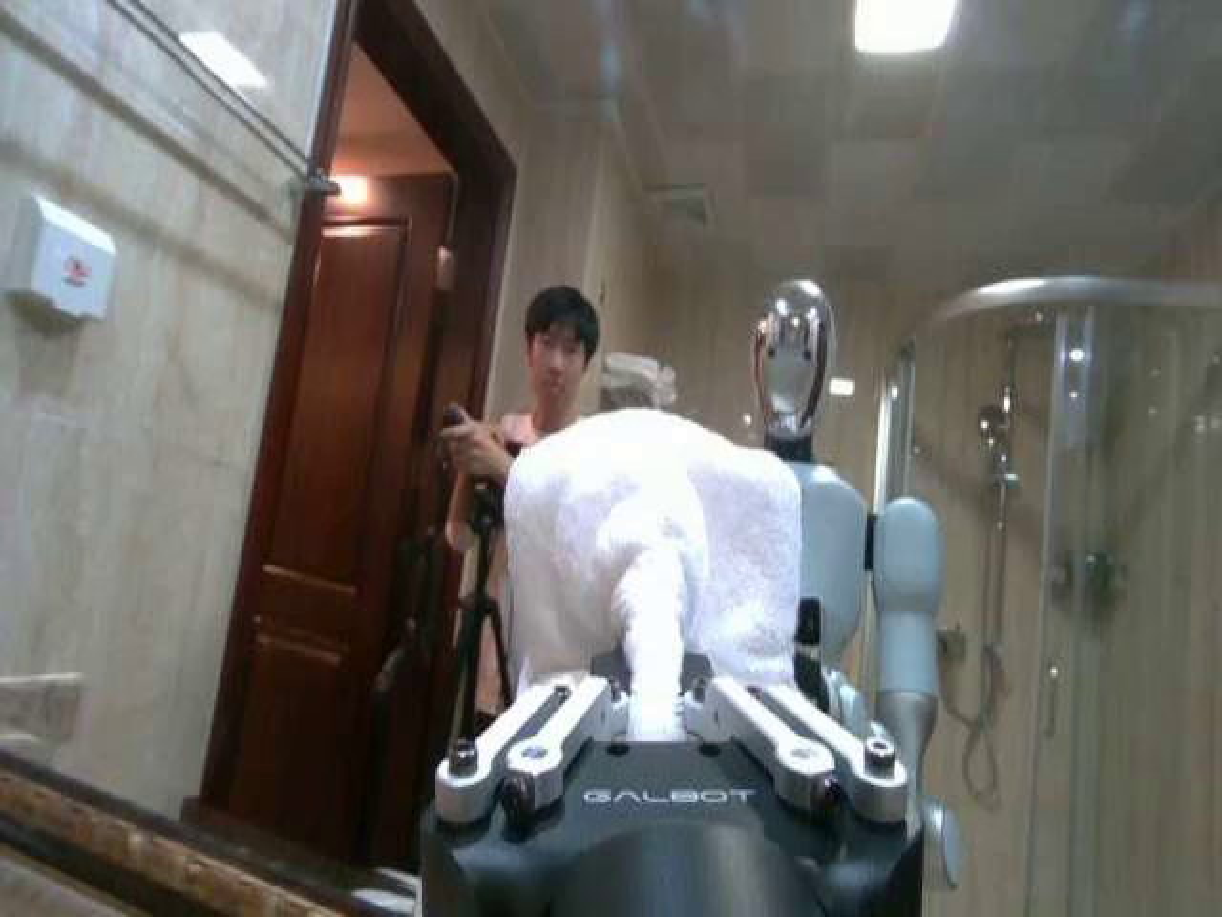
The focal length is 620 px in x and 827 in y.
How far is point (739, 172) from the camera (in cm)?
220.6
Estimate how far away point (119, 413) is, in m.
0.95
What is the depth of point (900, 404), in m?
2.33
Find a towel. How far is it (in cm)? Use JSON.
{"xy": [655, 535], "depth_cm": 18.7}
